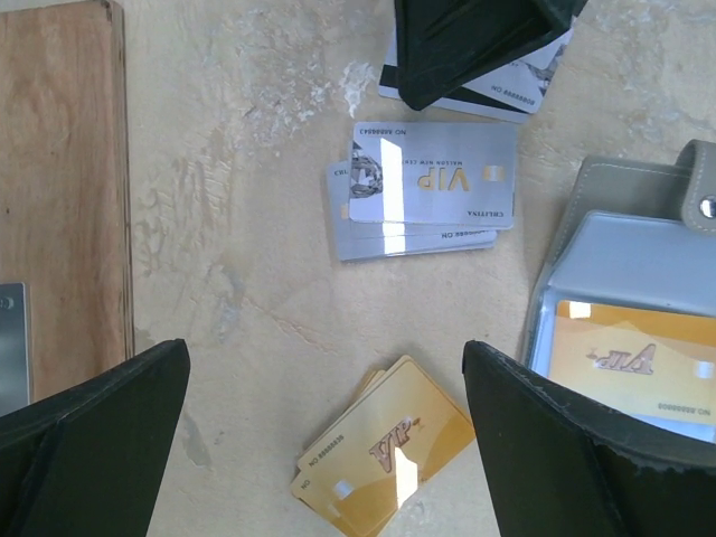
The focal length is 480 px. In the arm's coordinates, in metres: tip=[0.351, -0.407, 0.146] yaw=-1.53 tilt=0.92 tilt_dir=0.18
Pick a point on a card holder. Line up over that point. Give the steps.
Card holder: pixel (678, 241)
Going straight down, the gripper lands at: (370, 331)
Offset right in the picture: about 0.142 m
Offset up in the picture: about 0.043 m
Picture right, in the arm's axes = (cos(yaw), sin(yaw)) = (cos(-1.53), sin(-1.53)) = (0.041, -0.999)
Picture up, in the arm's axes = (-sin(yaw), cos(yaw)) = (0.999, 0.041)
Move = offset right * picture right + offset up * picture up = 0.142 * (0.041, -0.999) + 0.043 * (0.999, 0.041) = (0.049, -0.140) m
Goal = tip + move = (0.351, -0.407) + (0.049, -0.140) = (0.400, -0.547) m
Length of the move = sqrt(0.049^2 + (-0.140)^2) = 0.148 m
Lined up to begin with (within 0.02 m)? 0.148 >= 0.02, so no
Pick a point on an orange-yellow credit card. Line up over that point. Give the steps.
Orange-yellow credit card: pixel (639, 358)
Going straight down, the gripper lands at: (370, 331)
Offset right in the picture: about 0.141 m
Offset up in the picture: about -0.012 m
Picture right, in the arm's axes = (cos(yaw), sin(yaw)) = (cos(-1.53), sin(-1.53)) = (0.041, -0.999)
Picture up, in the arm's axes = (-sin(yaw), cos(yaw)) = (0.999, 0.041)
Move = offset right * picture right + offset up * picture up = 0.141 * (0.041, -0.999) + (-0.012) * (0.999, 0.041) = (-0.006, -0.141) m
Goal = tip + move = (0.351, -0.407) + (-0.006, -0.141) = (0.345, -0.548) m
Length of the move = sqrt((-0.006)^2 + (-0.141)^2) = 0.141 m
Lined up to begin with (within 0.02 m)? 0.141 >= 0.02, so no
